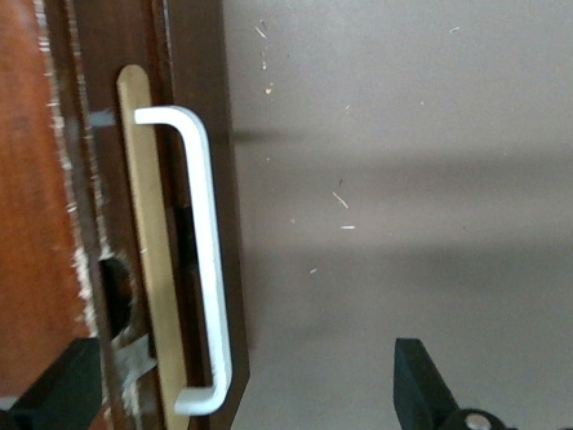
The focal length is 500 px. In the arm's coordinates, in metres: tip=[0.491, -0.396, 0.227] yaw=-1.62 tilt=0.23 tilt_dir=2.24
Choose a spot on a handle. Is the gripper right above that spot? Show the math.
Handle: pixel (203, 271)
Going straight down, the gripper lands at: (319, 170)
Error right in the picture ~ -0.042 m
Error up in the picture ~ -0.011 m
Picture right, in the arm's axes = (cos(yaw), sin(yaw)) = (cos(-1.62), sin(-1.62)) = (-0.049, -0.999)
Picture up, in the arm's axes = (-sin(yaw), cos(yaw)) = (0.999, -0.049)
Move = error right * picture right + error up * picture up = -0.042 * (-0.049, -0.999) + (-0.011) * (0.999, -0.049) = (-0.009, 0.042) m
Target = tip + move = (0.491, -0.396) + (-0.009, 0.042) = (0.482, -0.354) m
Distance to move = sqrt((-0.009)**2 + 0.042**2) = 0.043 m
Lined up (within 0.02 m)? 0.043 >= 0.02, so no
